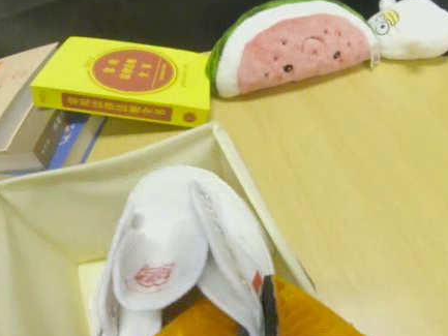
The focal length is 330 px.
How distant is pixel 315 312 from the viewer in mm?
110

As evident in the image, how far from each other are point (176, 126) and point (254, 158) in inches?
5.56

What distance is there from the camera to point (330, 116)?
1.548ft

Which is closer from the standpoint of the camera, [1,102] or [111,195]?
[111,195]

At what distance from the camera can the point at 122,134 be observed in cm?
49.7

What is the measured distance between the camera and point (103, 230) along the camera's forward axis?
285mm

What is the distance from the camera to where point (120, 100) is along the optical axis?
44.0 cm

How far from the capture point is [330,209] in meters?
0.355

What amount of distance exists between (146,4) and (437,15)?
61.5 cm

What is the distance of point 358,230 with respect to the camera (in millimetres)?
329

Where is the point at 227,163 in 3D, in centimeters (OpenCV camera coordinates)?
(0.2, -0.4, 22.4)

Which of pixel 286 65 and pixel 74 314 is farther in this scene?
pixel 286 65

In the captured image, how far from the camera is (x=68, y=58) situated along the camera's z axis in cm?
46.4

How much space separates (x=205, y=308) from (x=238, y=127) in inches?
15.16

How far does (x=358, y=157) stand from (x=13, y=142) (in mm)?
467

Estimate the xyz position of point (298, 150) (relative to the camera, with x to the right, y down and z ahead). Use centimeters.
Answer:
(9.7, -2.6, 42.8)

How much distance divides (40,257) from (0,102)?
11.82 inches

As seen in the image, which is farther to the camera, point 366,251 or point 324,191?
point 324,191

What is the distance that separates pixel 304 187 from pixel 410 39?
0.392 meters

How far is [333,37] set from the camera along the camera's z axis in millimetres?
472

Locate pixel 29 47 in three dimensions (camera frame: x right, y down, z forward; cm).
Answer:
(-47.5, -30.2, 64.1)

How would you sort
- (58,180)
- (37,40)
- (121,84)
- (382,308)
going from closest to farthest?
(58,180)
(382,308)
(121,84)
(37,40)

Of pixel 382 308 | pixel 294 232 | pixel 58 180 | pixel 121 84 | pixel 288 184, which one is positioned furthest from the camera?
pixel 121 84
